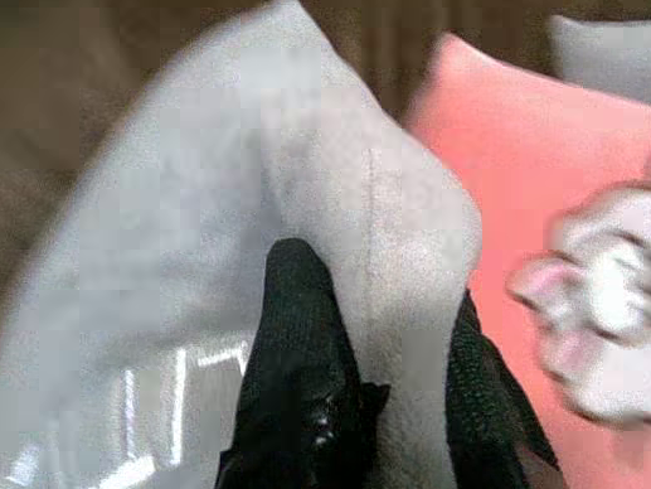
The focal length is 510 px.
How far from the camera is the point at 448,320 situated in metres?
0.06

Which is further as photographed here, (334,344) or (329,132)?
(329,132)

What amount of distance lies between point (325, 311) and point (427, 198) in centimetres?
2.3

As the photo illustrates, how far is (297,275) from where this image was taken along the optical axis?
0.07 meters

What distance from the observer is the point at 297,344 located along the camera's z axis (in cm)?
6.1

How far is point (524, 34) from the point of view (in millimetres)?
397

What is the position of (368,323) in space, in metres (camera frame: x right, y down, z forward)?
(0.005, 0.010, 0.063)

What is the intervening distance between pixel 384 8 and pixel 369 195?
39.2cm

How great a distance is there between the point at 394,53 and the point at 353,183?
0.38m

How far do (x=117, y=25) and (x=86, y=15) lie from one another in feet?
0.08

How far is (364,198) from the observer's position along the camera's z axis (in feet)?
0.24

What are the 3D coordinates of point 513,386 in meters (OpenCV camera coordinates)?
(0.023, 0.017, 0.062)

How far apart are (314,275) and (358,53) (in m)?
0.39

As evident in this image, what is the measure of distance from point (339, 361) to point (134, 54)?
412 millimetres

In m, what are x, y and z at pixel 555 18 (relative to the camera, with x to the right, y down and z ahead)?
(0.182, -0.178, 0.395)

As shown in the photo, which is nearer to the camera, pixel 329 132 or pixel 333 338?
pixel 333 338

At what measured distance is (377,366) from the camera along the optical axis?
61 millimetres

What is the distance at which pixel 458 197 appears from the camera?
7.7 cm

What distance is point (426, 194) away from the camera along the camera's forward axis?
0.07m

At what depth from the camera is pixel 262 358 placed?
0.06 meters
